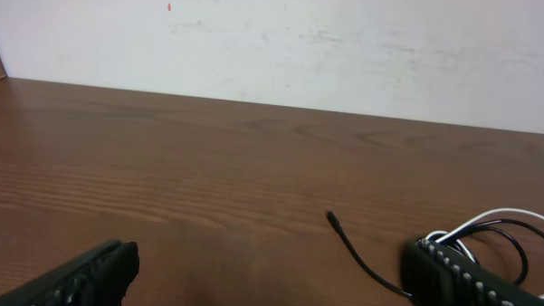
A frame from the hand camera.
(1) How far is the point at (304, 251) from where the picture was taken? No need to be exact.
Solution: 30 cm
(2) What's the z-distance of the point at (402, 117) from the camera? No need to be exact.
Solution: 60 cm
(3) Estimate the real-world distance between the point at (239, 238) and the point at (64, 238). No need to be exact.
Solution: 17 cm
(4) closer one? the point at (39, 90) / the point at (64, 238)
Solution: the point at (64, 238)
